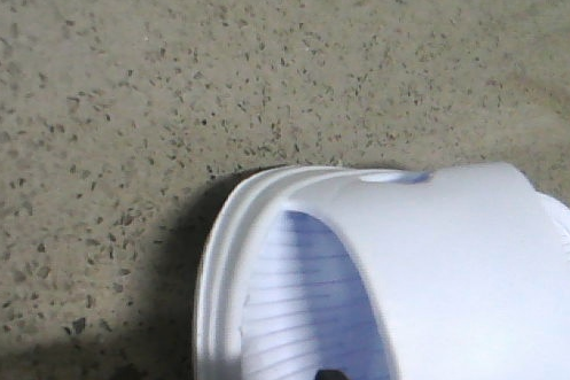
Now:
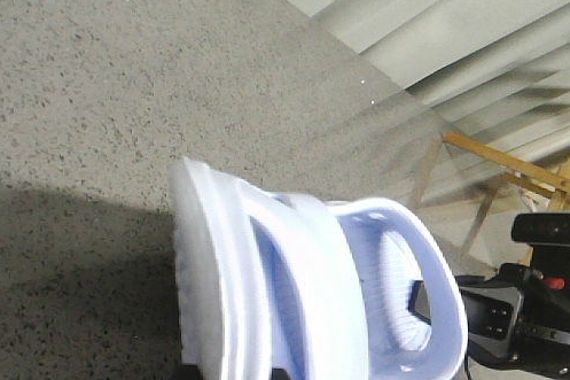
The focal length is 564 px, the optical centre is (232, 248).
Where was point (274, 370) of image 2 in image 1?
moved
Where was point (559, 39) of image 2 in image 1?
out of view
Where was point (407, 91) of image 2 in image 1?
out of view
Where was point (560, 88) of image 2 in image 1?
out of view
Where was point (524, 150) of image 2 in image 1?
out of view
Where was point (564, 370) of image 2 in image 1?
out of view
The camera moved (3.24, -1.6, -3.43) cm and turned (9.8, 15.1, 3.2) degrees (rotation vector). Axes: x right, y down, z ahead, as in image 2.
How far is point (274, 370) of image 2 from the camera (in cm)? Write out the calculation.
Match in image 1: it moved, so can't triangulate
Depth ≈ 11.2 cm
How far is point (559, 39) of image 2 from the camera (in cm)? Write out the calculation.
Match in image 1: out of view, so can't triangulate
Depth ≈ 84.6 cm
